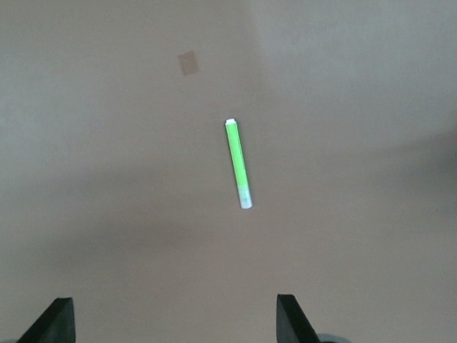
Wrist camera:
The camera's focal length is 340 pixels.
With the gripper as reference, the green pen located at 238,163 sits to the right.
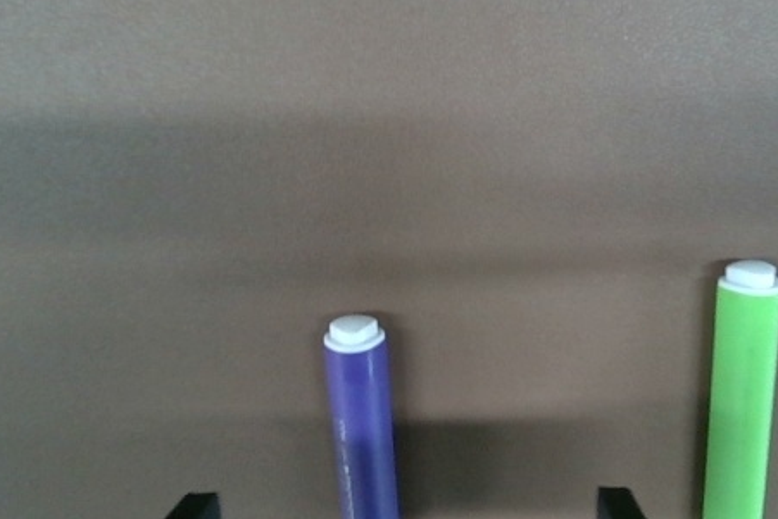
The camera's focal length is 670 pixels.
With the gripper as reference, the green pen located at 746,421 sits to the right.
